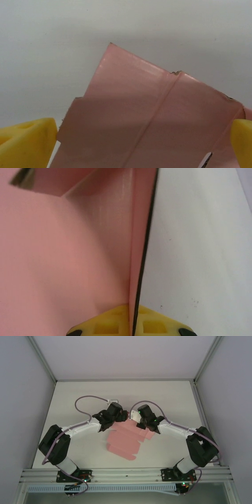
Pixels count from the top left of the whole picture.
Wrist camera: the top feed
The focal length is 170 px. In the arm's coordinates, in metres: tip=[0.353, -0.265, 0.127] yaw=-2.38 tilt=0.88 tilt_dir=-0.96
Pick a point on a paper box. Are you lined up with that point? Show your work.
Paper box: at (150, 121)
Where the gripper would land if lowered vertically: (143, 127)
Error right in the picture ≈ 0.003 m
Error up in the picture ≈ 0.004 m
Picture right, in the arm's axes = (cos(yaw), sin(yaw)) = (cos(-2.38), sin(-2.38)) = (-0.724, -0.690)
Picture up, in the arm's axes = (-sin(yaw), cos(yaw)) = (0.690, -0.724)
Move = error right × picture right + error up × picture up = 0.003 × (-0.724, -0.690) + 0.004 × (0.690, -0.724) = (0.001, -0.005) m
New position = tip + move = (0.353, -0.265) + (0.001, -0.005) = (0.354, -0.270) m
Length of the move = √(0.001² + (-0.005)²) = 0.005 m
Lined up (within 0.02 m)? 0.005 < 0.02, so yes
